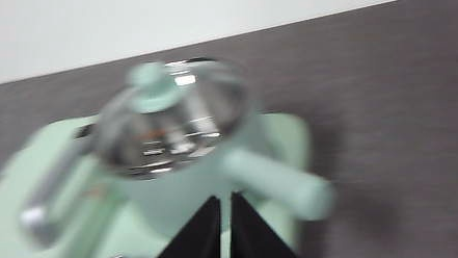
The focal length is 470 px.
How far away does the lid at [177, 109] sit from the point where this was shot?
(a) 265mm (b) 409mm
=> (b) 409mm
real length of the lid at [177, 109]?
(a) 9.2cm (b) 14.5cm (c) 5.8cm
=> (b) 14.5cm
